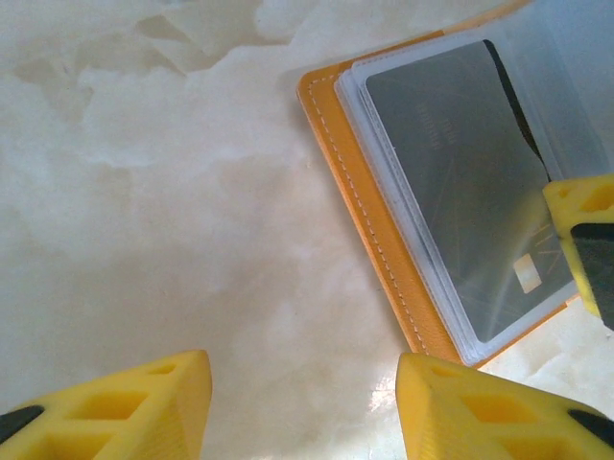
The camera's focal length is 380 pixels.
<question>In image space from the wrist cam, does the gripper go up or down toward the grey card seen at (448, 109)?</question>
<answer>Up</answer>
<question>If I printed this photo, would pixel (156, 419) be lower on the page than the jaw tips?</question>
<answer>Yes</answer>
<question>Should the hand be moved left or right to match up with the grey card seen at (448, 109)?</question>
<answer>Right</answer>
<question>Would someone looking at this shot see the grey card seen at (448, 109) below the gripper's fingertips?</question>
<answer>No</answer>
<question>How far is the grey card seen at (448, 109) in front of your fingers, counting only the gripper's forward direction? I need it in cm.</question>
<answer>5.2 centimetres</answer>
